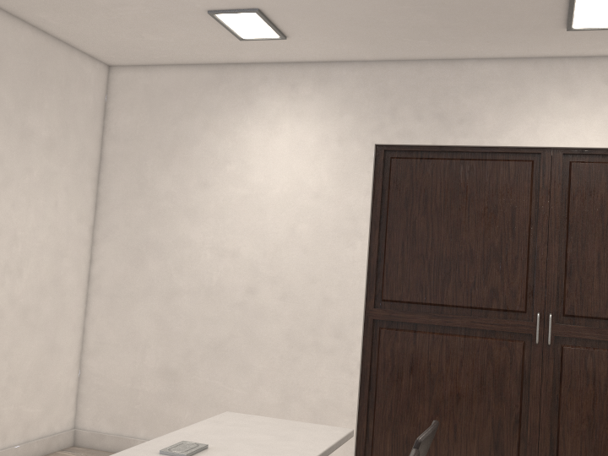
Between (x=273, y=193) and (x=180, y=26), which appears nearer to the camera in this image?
(x=180, y=26)

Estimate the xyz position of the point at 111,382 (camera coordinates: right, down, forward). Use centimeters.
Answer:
(-145, 116, 562)

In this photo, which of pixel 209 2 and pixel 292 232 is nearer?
pixel 209 2

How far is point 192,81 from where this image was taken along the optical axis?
5628 millimetres

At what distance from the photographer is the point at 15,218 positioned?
4910 millimetres

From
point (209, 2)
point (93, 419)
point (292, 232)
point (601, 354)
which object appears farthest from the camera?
point (93, 419)

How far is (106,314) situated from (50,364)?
556mm

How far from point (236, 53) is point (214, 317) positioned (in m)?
1.90

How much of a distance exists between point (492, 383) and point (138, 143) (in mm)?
3109

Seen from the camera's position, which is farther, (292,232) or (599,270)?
(292,232)

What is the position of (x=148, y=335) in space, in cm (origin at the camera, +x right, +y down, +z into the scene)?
(-116, 80, 556)

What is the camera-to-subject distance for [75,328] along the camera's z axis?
563cm

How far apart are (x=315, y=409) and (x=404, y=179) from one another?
5.52ft

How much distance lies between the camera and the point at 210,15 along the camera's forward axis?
176 inches

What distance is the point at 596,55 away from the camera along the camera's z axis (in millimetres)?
4758

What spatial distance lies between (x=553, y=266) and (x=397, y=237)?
1.02 m

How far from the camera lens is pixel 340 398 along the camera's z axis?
509 cm

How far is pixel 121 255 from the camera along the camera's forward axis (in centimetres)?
568

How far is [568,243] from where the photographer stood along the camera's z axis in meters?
4.79

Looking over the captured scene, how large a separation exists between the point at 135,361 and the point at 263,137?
1913mm

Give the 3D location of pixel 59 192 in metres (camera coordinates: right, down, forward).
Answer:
(-1.75, -0.25, 5.34)

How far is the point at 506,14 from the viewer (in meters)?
4.16

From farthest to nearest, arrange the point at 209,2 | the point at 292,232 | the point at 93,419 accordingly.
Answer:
the point at 93,419, the point at 292,232, the point at 209,2
